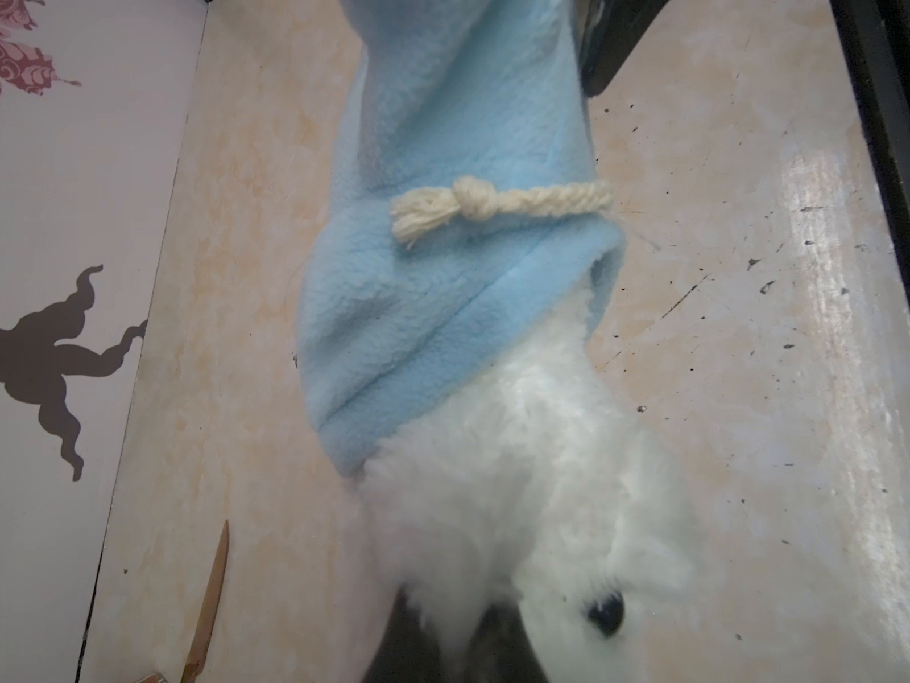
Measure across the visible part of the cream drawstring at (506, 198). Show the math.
Actual size ≈ 5.0 cm
Opposite edges: (392, 218), (604, 182)
Size in pixels = √((604 − 392)² + (218 − 182)²) = 215 px
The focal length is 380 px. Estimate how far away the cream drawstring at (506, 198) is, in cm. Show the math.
Distance from the camera = focal length × actual size / size in pixels = 380 × 5.0 / 215 = 8.8 cm
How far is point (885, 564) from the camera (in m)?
0.17
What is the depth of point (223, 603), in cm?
34.5
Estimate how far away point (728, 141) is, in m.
0.23
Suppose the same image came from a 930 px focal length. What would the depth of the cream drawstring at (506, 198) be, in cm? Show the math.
Distance from the camera = focal length × actual size / size in pixels = 930 × 5.0 / 215 = 21.6 cm
